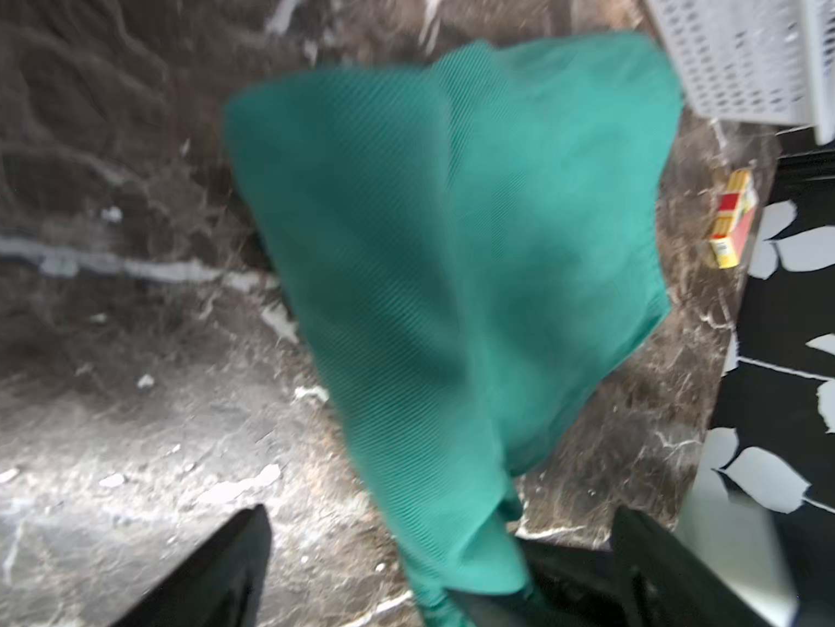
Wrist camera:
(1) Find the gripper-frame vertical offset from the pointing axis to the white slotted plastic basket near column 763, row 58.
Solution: up 12.6 centimeters
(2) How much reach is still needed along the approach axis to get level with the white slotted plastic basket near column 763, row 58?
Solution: ~24.7 centimeters
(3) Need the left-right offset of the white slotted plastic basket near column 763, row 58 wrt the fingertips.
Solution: right 22.3 centimeters
